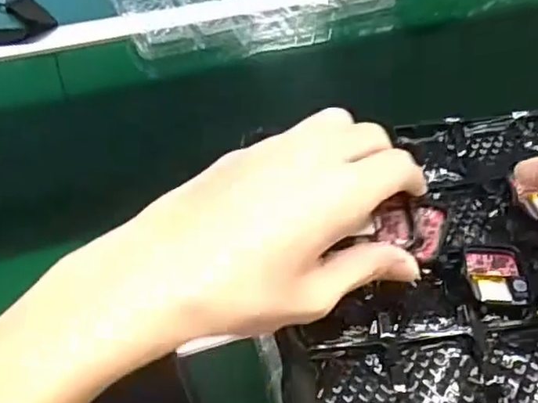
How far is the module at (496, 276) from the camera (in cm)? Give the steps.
Endpoints: (466, 276), (524, 276)
Actual span ≈ 3.4 cm
Span in pixels = 524 - 466 = 58 px
Focal length ≈ 620 px
Distance from the camera = focal length × actual span / span in pixels = 620 × 3.4 / 58 = 36.3 cm
